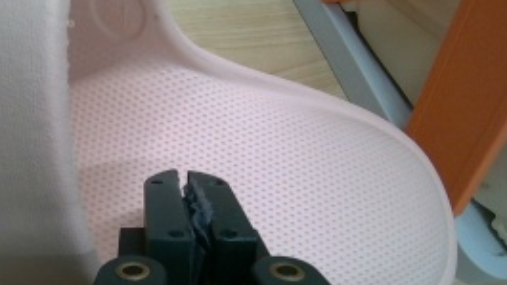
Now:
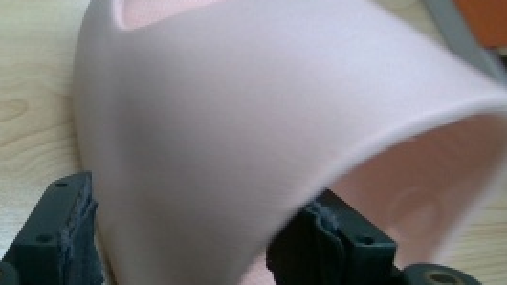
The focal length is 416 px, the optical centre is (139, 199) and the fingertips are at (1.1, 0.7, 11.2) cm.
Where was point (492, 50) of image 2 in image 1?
[335, 5]
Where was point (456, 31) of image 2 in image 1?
out of view
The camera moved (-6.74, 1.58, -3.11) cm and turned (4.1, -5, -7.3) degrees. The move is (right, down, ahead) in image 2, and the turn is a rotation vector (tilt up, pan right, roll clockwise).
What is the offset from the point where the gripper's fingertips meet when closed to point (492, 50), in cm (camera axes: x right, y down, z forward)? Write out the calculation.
In image 1: (335, 5)
Lens distortion: small
With the camera's turn undone = (335, 5) rotated by (-4.1, 5, 7.3) degrees = (397, 61)
Shift in x = 397 - 492 = -95 px
Pixels from centre = 397 - 139 = 258 px
Depth = (focal length × move right - pixels from centre × move ahead) / shift = (416 × (-6.74) - 258 × (-3.11)) / (-95) = (-2803.84 - (-802.38)) / (-95) = -2001.46 / (-95) = 21.1 cm
Right of the camera ≈ 18.1 cm
Down from the camera ≈ -7.7 cm
Offset = (right, down, depth) - fingertips = (18.1, -7.7, 21.1) - (1.1, 0.7, 11.2) = (17.0, -8.4, 9.9) cm
Would the fingertips close on that exact spot? no
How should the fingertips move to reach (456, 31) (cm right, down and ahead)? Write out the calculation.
In image 1: out of view, so can't triangulate
Depth by eye ≈ 22.6 cm
Right of the camera ≈ 17.4 cm
Down from the camera ≈ -9.3 cm
Offset = (right, down, depth) - fingertips = (17.4, -9.3, 22.6) - (1.1, 0.7, 11.2) = (16.3, -10.0, 11.4) cm
Would the fingertips close on that exact spot? no
